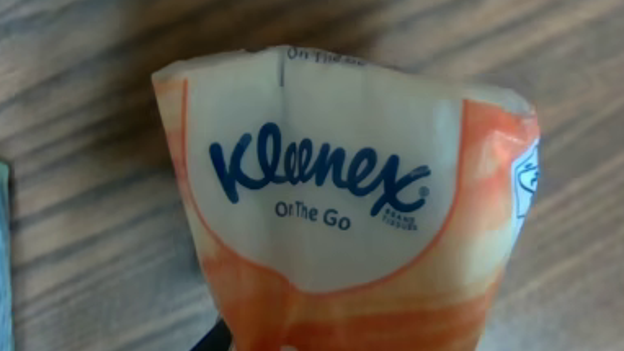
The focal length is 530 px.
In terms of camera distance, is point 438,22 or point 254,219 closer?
point 254,219

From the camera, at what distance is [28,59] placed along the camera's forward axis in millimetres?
100

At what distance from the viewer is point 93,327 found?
0.406 feet

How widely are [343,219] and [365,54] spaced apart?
0.171 feet

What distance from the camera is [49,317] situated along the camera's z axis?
0.397ft

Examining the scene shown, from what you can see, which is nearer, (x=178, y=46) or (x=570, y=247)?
(x=178, y=46)

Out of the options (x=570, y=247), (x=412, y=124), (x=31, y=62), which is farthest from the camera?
(x=570, y=247)

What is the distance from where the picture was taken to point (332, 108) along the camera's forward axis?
0.218 ft

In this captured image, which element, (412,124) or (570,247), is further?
(570,247)

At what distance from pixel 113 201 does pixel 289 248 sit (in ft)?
0.19

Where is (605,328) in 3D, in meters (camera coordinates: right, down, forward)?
(0.084, 0.044, 0.149)

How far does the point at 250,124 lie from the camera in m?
0.07

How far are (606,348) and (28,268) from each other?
15.4 centimetres

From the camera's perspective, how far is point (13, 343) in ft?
0.40

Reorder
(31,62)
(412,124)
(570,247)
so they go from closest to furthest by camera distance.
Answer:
(412,124) → (31,62) → (570,247)

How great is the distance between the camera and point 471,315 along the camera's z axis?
0.07 m

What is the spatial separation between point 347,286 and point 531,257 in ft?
0.28

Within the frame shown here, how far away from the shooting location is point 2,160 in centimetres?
10.6

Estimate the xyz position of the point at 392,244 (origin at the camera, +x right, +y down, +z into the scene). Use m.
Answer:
(0.010, 0.008, 0.066)

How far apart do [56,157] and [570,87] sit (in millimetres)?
112

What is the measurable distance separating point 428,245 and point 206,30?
0.06 metres

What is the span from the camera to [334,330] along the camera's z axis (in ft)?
0.23

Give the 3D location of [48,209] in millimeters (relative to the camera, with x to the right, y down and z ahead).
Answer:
(-54, 7, 111)
